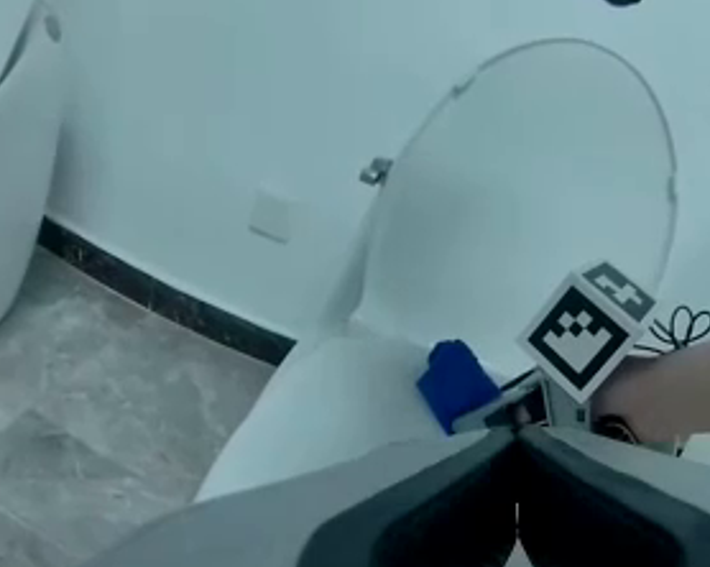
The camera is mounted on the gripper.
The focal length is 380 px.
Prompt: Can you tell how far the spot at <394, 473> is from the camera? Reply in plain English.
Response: Approximately 89 mm.

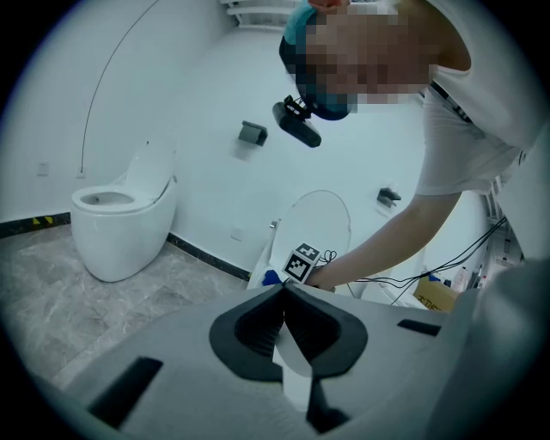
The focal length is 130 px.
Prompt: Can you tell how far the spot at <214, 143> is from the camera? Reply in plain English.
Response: Approximately 863 mm.

